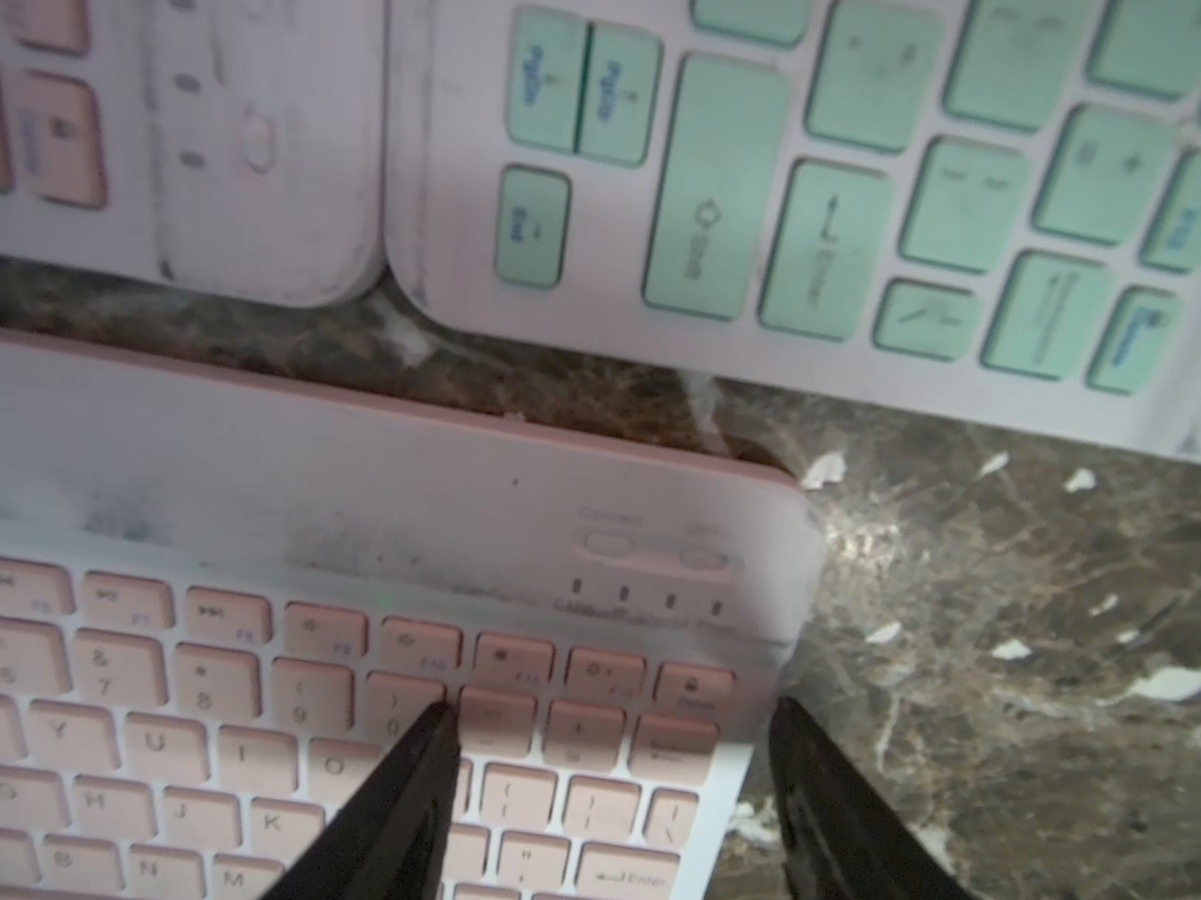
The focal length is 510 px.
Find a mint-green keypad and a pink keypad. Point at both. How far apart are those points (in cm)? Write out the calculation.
Mint-green keypad: pixel (877, 197), depth ~ 6.9 cm
Pink keypad: pixel (211, 706), depth ~ 9.5 cm
Offset across the image ~ 13.5 cm
Depth offset = 9.5 - 6.9 = 2.6 cm
Total distance = sqrt(offset across the image**2 + depth offset**2) = sqrt(13.5**2 + 2.6**2) = 13.7 cm
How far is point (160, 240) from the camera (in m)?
0.070
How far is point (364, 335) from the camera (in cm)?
8.0
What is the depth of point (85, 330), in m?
0.080
